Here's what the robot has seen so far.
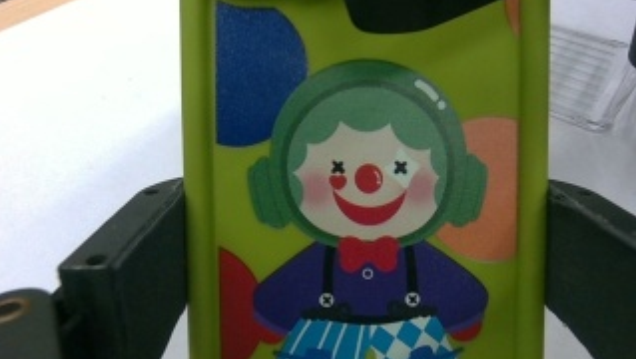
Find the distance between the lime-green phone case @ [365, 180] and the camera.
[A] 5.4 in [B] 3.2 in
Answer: [B]
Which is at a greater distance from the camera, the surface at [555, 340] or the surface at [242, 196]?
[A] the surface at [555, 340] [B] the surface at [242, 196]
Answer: [A]
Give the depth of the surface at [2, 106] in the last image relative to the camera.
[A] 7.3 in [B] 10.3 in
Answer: [B]
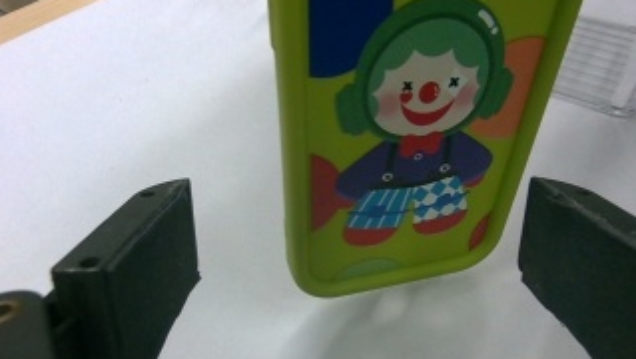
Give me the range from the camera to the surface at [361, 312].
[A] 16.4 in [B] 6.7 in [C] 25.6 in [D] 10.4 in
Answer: [B]
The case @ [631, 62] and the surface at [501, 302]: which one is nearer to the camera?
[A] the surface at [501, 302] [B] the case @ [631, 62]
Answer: [A]
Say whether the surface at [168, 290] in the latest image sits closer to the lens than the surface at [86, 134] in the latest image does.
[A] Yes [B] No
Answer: [A]
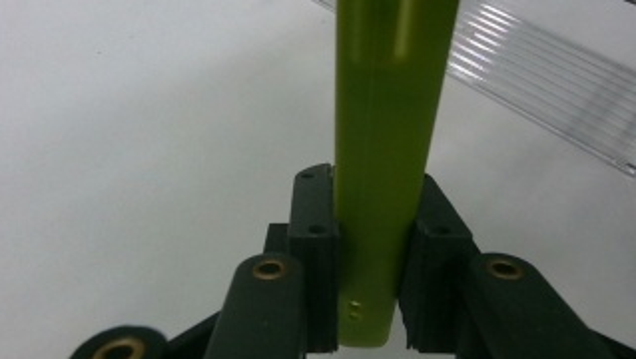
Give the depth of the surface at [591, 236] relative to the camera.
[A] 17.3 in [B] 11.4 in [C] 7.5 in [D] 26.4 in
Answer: [C]
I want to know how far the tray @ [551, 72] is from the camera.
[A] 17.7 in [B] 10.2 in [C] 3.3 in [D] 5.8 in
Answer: [B]
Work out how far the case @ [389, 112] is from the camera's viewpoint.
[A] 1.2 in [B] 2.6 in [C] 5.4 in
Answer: [B]
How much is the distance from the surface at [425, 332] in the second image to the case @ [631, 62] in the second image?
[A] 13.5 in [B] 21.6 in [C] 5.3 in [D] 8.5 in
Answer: [D]
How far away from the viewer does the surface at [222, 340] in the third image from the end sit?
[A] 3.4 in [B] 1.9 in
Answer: [A]
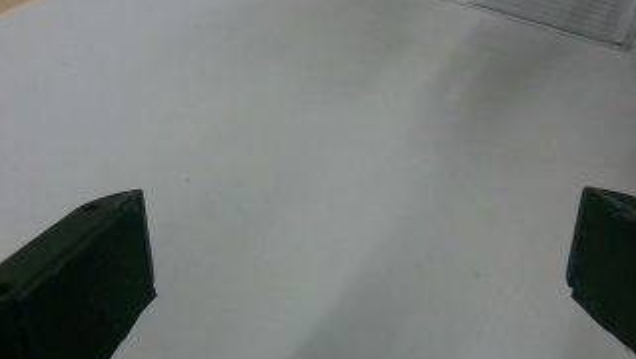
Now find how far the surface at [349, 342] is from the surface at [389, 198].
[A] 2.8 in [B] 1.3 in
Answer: [A]
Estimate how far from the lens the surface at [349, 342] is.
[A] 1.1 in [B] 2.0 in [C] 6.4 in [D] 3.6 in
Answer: [C]
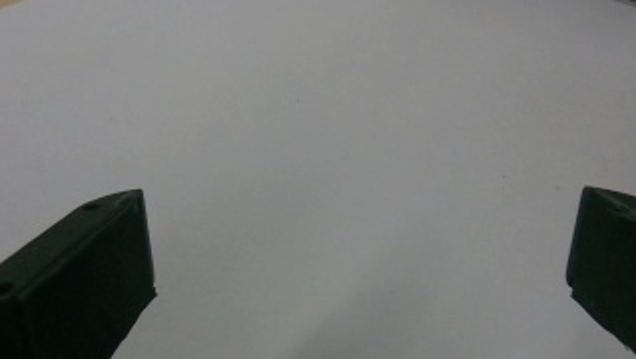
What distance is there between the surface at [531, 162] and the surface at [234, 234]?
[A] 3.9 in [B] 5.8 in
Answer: [B]
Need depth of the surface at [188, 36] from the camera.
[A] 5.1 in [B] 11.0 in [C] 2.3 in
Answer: [B]
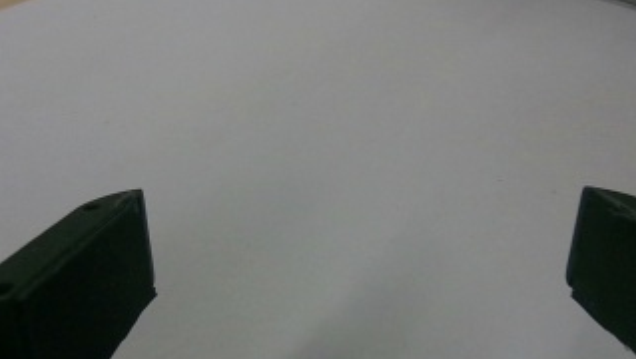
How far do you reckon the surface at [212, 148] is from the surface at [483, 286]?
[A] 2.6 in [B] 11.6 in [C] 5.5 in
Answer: [C]
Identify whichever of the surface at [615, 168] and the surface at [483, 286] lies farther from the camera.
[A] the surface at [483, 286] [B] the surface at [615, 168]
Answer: [B]
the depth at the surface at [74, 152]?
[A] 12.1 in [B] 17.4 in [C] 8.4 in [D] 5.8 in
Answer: [C]
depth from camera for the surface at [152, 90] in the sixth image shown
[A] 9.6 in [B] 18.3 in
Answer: [A]
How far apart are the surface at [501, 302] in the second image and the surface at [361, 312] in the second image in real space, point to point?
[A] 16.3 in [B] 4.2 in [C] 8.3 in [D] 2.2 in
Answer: [D]
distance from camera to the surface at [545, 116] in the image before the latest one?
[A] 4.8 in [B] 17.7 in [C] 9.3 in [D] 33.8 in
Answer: [C]
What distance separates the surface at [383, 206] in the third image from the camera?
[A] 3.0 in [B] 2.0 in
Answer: [A]
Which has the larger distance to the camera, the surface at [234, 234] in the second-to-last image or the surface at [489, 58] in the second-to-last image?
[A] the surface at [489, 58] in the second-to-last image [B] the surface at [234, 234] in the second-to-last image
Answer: [A]
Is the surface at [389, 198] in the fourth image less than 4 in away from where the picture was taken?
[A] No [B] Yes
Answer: [A]
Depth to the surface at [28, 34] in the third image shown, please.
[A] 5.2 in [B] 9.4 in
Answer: [B]
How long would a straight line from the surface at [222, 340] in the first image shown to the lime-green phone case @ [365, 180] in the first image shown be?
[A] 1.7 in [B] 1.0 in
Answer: [A]
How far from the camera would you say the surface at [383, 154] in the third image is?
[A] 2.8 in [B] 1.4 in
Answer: [A]
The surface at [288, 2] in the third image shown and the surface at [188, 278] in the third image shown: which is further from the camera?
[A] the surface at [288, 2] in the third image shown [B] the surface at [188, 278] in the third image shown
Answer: [A]
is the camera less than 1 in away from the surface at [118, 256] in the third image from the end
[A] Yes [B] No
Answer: [B]
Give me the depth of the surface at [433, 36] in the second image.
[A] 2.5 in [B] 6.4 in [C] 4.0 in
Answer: [C]
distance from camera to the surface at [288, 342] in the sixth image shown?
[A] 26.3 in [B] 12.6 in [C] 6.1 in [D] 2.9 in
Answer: [C]
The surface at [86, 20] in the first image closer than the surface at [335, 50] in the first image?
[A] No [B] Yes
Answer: [A]
